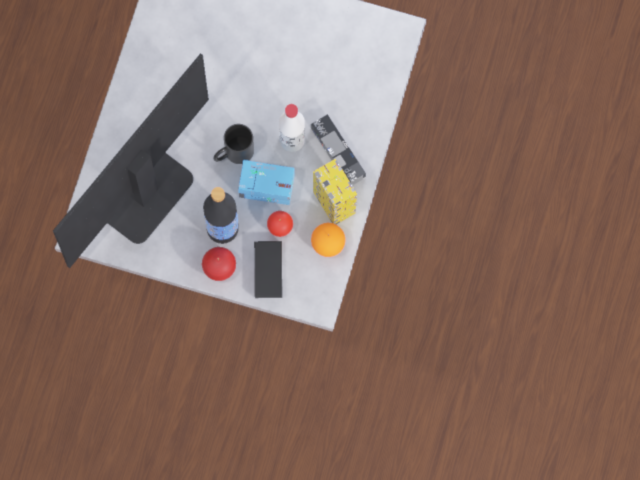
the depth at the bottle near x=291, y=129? Approximately 17.7 ft
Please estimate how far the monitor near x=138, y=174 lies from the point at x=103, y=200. Approximately 0.3 ft
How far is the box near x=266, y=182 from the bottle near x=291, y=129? Approximately 0.5 ft
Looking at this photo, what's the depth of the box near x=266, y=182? Approximately 17.9 ft
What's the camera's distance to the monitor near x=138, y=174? Approximately 17.2 ft
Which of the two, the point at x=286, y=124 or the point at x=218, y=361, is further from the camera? The point at x=218, y=361
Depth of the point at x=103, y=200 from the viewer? Approximately 17.2 ft
